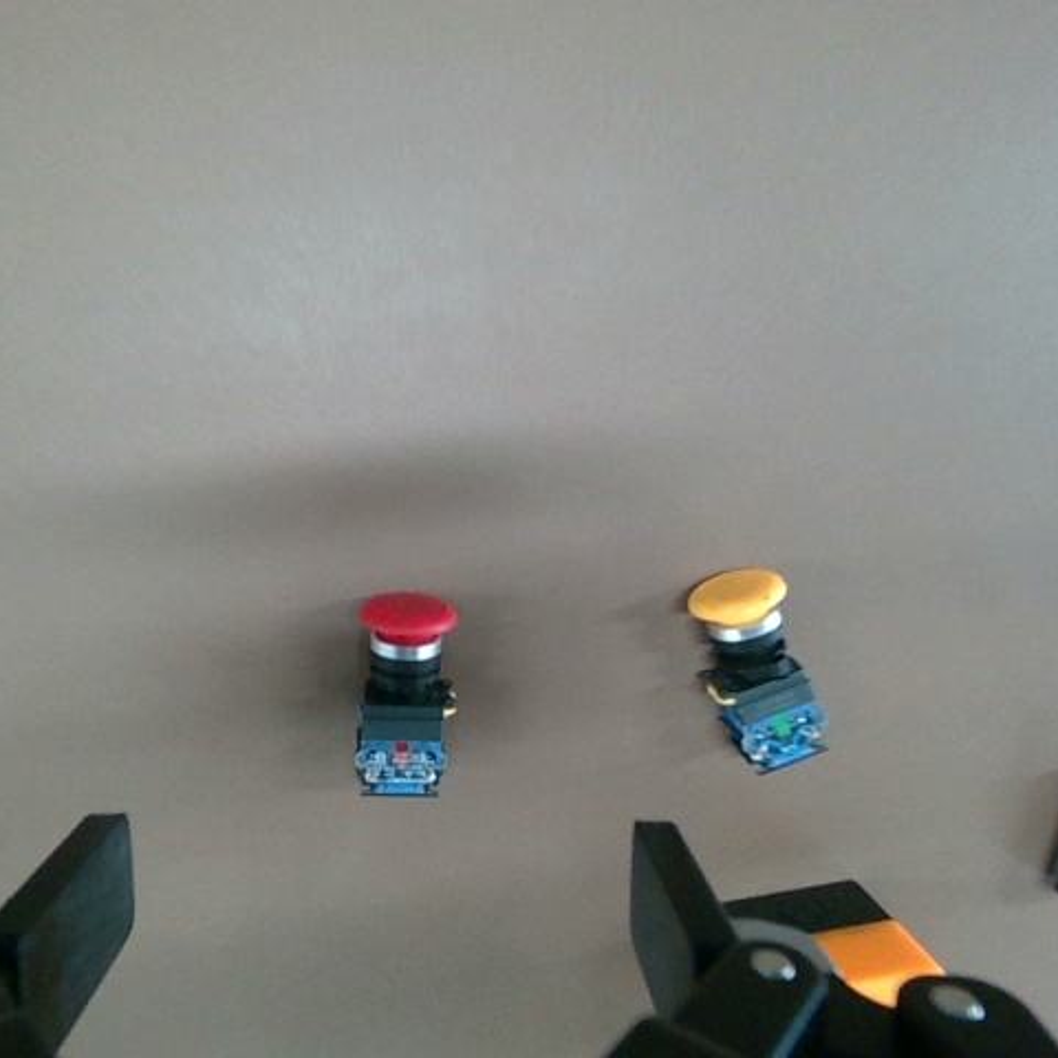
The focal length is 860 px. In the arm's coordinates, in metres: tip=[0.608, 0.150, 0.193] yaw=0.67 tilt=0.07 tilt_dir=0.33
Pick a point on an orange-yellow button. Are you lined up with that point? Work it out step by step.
Orange-yellow button: pixel (741, 596)
Spot straight below the gripper: (385, 623)
Error right in the image ~ 0.144 m
Error up in the image ~ 0.007 m
Image right, in the arm's axes = (cos(yaw), sin(yaw)) = (cos(0.67), sin(0.67)) = (0.784, 0.621)
Image up, in the arm's axes = (-sin(yaw), cos(yaw)) = (-0.621, 0.784)
Move = error right * image right + error up * image up = 0.144 * (0.784, 0.621) + 0.007 * (-0.621, 0.784) = (0.109, 0.095) m
Goal = tip + move = (0.608, 0.150) + (0.109, 0.095) = (0.717, 0.245) m
Distance to move = sqrt(0.109**2 + 0.095**2) = 0.145 m
Lined up (within 0.02 m)? 0.145 >= 0.02, so no
